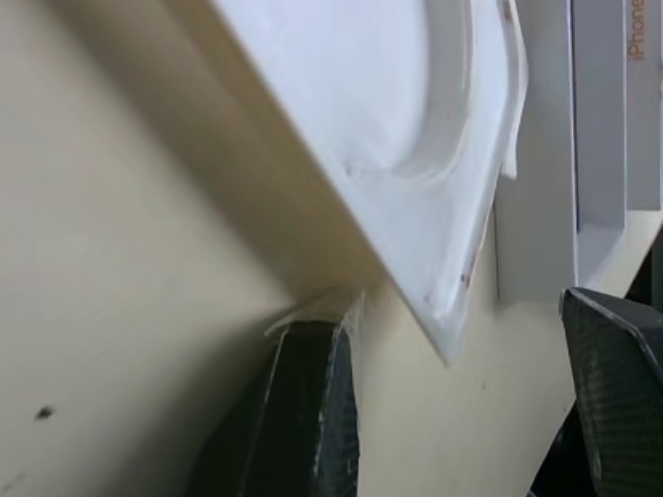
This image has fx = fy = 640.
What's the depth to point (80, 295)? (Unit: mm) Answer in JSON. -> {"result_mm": 69}
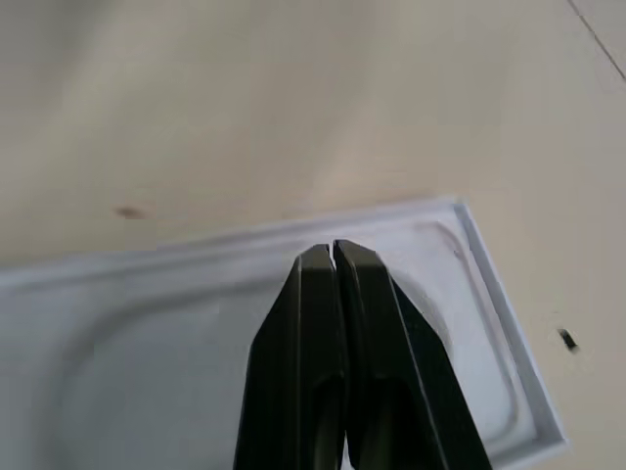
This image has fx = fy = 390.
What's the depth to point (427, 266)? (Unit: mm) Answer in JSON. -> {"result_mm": 158}
